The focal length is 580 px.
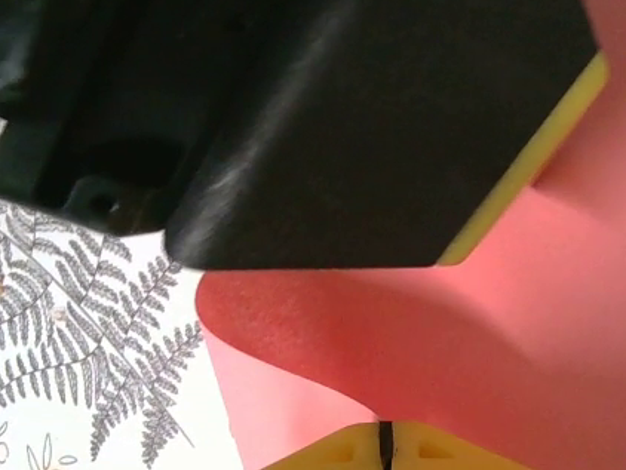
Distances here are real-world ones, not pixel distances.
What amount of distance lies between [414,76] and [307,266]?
0.027 m

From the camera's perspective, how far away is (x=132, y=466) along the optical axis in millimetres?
160

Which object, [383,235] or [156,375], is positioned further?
[156,375]

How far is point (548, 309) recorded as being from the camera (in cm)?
10.9

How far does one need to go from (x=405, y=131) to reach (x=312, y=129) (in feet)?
0.037

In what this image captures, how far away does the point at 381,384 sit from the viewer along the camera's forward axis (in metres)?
0.121

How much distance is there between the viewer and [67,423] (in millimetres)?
171

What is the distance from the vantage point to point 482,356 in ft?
0.379

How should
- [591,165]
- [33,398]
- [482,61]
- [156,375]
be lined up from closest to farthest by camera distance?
[482,61] < [591,165] < [156,375] < [33,398]

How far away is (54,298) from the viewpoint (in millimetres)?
176

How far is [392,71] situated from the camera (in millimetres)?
62

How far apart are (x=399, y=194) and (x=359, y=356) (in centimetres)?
5.9

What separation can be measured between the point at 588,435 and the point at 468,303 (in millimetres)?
34

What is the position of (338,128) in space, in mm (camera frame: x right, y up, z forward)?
(3, 12, 64)

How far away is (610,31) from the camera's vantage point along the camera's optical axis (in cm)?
10.5

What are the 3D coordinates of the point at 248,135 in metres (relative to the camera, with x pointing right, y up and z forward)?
(-0.007, 0.011, 0.064)

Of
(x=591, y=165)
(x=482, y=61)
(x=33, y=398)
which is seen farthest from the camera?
(x=33, y=398)

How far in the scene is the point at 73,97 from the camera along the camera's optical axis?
63mm

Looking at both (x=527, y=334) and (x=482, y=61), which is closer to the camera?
(x=482, y=61)

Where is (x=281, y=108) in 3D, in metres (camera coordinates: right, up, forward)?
(-0.003, 0.013, 0.062)

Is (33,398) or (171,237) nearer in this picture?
(171,237)
